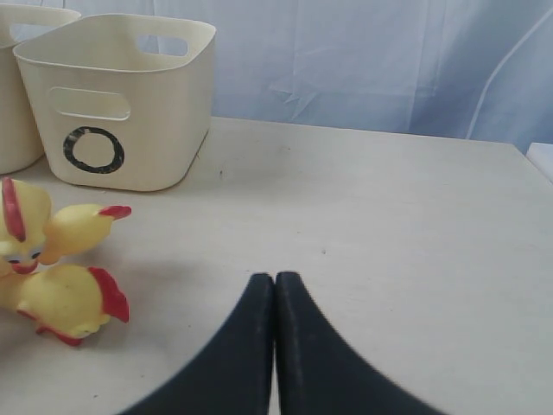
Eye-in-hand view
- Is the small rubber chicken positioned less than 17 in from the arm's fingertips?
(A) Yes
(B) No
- A
